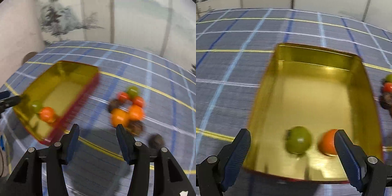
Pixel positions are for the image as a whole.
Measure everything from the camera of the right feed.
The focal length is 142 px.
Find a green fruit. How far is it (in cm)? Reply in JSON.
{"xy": [298, 142], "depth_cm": 17.0}
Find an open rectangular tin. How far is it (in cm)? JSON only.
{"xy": [281, 84], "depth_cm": 26.5}
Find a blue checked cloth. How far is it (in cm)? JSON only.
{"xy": [198, 80], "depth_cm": 26.3}
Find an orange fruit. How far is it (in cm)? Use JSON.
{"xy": [327, 143], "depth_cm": 17.4}
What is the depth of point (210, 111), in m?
0.220
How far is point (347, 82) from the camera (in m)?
0.281
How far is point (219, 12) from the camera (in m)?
0.527
